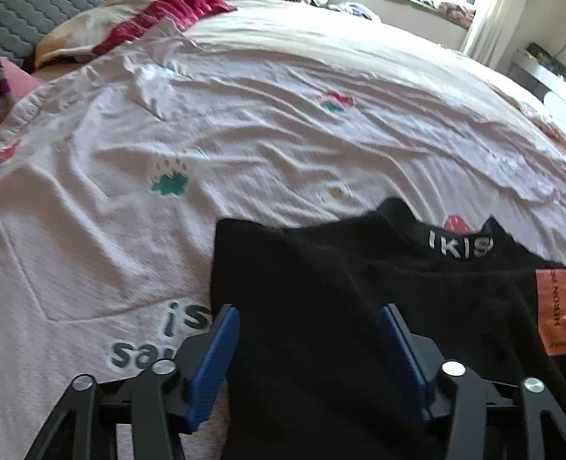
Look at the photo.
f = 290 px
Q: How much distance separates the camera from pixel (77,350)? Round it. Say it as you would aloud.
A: Fourteen centimetres.
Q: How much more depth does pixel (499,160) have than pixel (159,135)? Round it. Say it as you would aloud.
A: Ten centimetres.
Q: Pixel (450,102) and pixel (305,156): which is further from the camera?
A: Pixel (450,102).
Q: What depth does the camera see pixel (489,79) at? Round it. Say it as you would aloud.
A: Ninety-one centimetres.
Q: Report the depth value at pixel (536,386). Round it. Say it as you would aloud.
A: Five centimetres.
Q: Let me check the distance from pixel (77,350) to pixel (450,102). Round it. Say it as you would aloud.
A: Sixty-seven centimetres.
